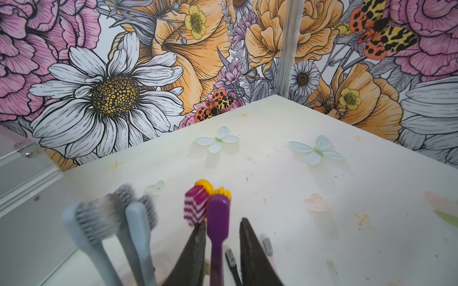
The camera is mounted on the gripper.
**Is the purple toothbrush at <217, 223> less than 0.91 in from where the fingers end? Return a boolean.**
true

